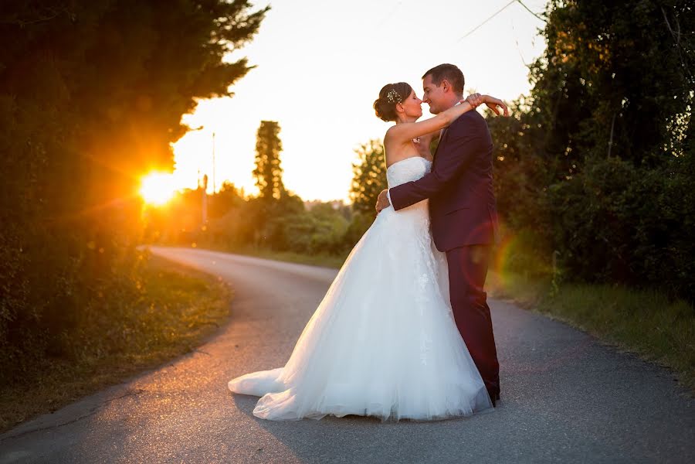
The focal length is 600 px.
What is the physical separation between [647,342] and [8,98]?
22.2ft

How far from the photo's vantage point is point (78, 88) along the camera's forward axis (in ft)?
24.6

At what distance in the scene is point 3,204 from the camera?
5.85m

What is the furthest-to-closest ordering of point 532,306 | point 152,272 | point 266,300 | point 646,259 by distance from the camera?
point 152,272
point 266,300
point 532,306
point 646,259

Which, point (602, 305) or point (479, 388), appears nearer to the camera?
point (479, 388)

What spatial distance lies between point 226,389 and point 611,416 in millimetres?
3409

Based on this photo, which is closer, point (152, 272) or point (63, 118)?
point (63, 118)

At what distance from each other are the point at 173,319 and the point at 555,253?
6857 millimetres

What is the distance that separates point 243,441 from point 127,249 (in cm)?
694

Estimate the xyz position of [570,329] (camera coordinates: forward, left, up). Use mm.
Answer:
(7578, -2804, -1230)

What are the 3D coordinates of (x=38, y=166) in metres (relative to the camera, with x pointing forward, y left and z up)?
(6.55, 3.36, 0.71)

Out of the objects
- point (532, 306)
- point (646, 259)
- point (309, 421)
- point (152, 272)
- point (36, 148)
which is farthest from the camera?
point (152, 272)

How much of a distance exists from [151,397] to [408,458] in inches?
120

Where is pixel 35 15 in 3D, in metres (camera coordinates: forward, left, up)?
(5.92, 3.06, 2.13)

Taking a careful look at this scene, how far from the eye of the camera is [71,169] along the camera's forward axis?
731 cm

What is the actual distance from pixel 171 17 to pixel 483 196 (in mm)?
5851

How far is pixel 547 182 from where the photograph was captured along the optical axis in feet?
40.9

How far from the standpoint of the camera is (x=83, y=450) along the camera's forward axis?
4094 mm

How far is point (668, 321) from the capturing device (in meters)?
6.47

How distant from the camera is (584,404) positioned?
14.1 feet

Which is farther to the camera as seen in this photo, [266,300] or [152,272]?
[152,272]

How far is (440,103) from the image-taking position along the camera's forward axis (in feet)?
16.8

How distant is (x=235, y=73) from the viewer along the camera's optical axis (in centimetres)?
1094
